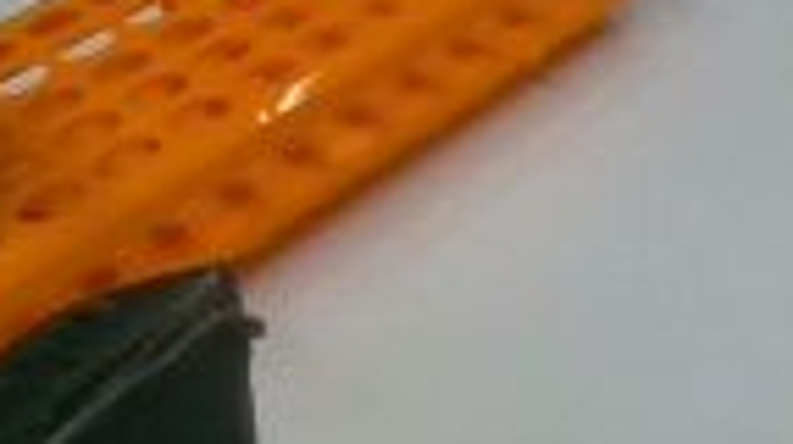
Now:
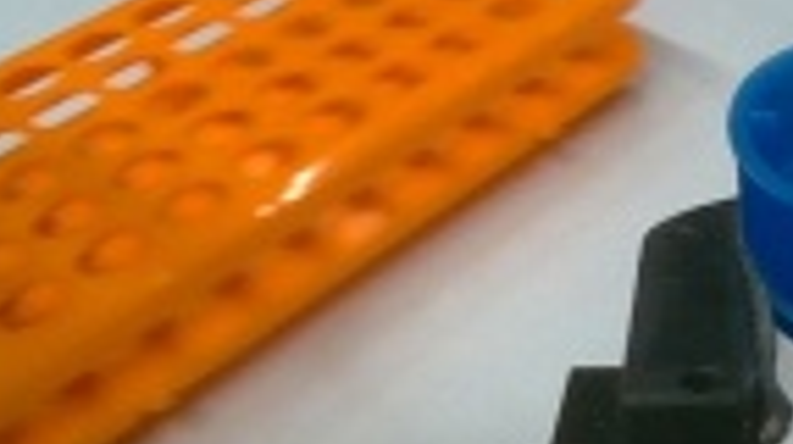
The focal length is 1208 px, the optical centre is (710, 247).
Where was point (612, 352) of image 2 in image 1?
[591, 244]
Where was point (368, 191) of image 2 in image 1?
[363, 110]
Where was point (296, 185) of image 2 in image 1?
[290, 97]
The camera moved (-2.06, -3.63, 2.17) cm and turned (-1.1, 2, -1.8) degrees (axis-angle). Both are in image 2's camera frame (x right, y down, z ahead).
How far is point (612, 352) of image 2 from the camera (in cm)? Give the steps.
Same point in image 1: (591, 244)
Lens distortion: small
Without the rotation = (591, 244) rotated by (1.1, -2, 1.8) degrees = (549, 216)
Shift in y = 216 - 352 = -136 px
Pixels from centre = 216 - 247 = -31 px
Depth = (focal length * move down - pixels from centre * move ahead) / shift = (1208 * (-3.63) - (-31) * 2.17) / (-136) = (-4385.04 - (-67.27)) / (-136) = -4317.77 / (-136) = 31.7 cm
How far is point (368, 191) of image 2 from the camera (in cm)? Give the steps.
Same point in image 1: (363, 110)
Lens distortion: small
Without the rotation = (363, 110) rotated by (1.1, -2, 1.8) degrees = (321, 73)
Shift in y = 73 - 191 = -118 px
Pixels from centre = 73 - 247 = -174 px
Depth = (focal length * move down - pixels from centre * move ahead) / shift = (1208 * (-3.63) - (-174) * 2.17) / (-118) = (-4385.04 - (-377.58)) / (-118) = -4007.46 / (-118) = 34.0 cm
